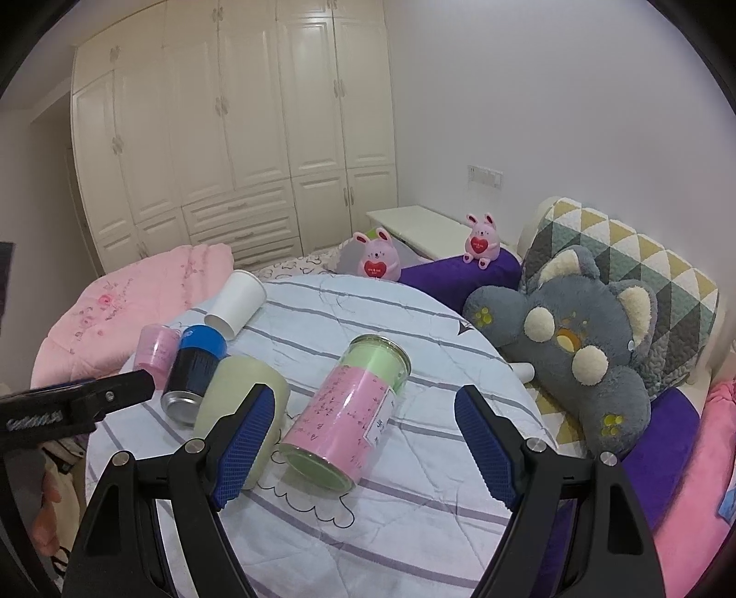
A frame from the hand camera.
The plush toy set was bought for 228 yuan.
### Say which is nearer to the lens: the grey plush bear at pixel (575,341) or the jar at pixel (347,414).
The jar

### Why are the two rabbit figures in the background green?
The two rabbit figures are pink, not green.

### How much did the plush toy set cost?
228 yuan

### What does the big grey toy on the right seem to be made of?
It seems to be made of soft plush fabric.

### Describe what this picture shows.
A black gripper reaches over a round surface covered in striped cloth with several cups and cylindrical containers on it, in a bedroom with soft toys and tall wardrobes.

